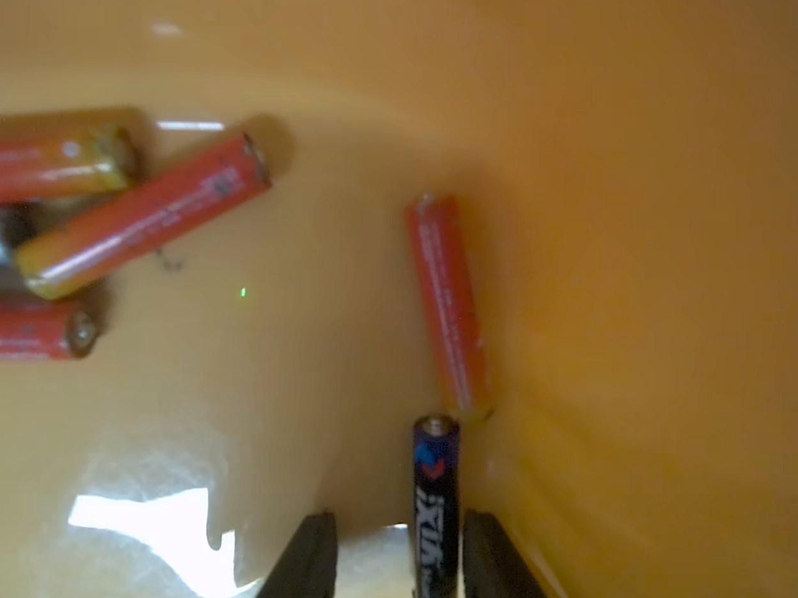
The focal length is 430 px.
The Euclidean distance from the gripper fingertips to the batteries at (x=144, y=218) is 8 cm.
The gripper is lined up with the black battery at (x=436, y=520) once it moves 1 cm to the right and 1 cm up.
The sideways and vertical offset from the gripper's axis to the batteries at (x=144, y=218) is 4 cm to the left and 7 cm up.
